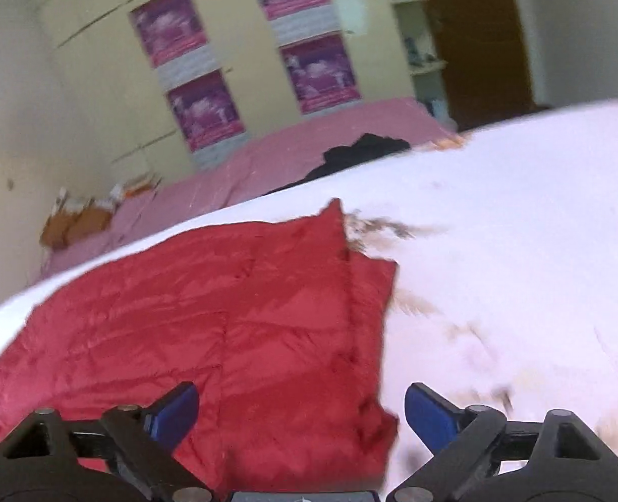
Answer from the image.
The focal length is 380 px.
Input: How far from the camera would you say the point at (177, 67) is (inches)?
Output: approx. 78.6 inches
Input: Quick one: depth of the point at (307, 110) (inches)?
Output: approx. 87.6 inches
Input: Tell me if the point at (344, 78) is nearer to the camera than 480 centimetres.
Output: yes
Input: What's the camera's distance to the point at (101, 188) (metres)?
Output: approx. 2.085 metres
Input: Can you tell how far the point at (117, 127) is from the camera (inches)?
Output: approx. 83.9 inches
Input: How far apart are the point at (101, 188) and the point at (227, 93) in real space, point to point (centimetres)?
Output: approx. 96.1 centimetres
